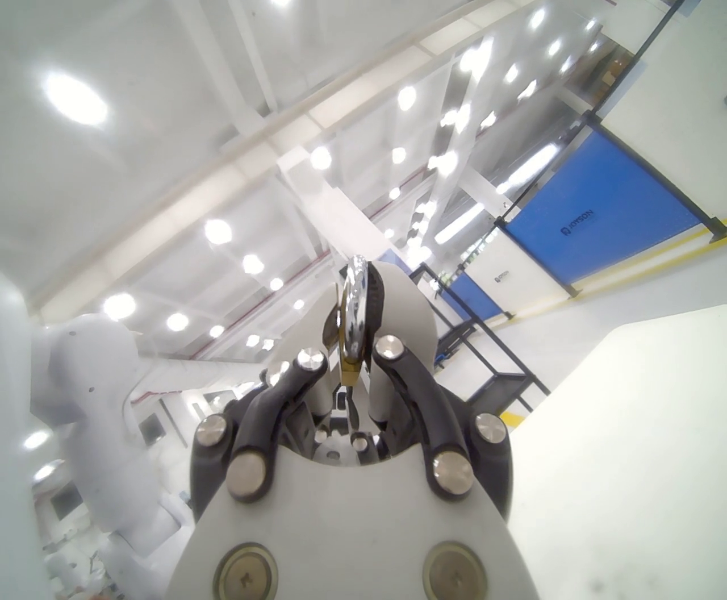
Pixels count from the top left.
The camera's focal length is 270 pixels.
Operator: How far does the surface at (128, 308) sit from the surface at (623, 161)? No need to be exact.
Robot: Approximately 5.35 m.
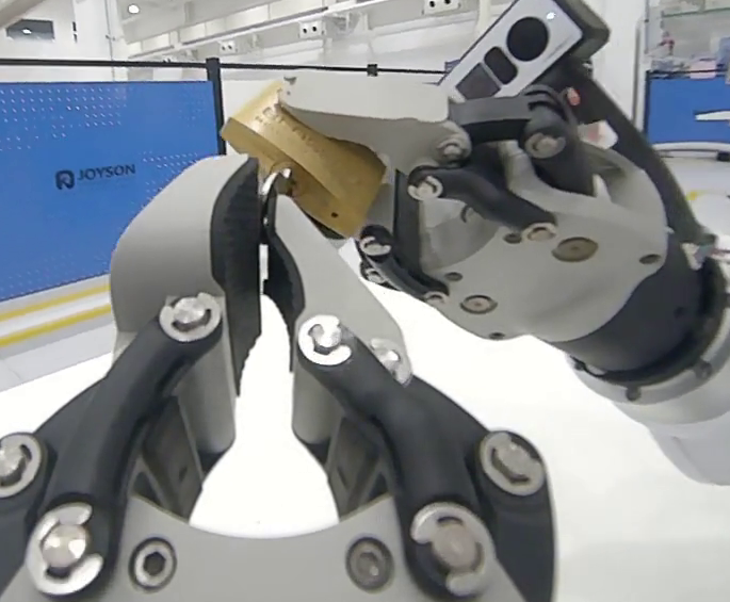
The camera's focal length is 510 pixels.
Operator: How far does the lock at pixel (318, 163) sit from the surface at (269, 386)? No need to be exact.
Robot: Approximately 0.42 m.
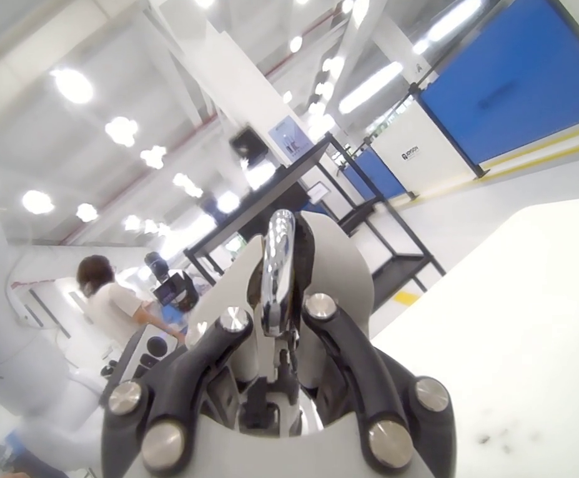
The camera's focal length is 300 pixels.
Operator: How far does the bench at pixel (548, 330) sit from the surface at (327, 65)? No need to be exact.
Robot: Approximately 6.69 m.
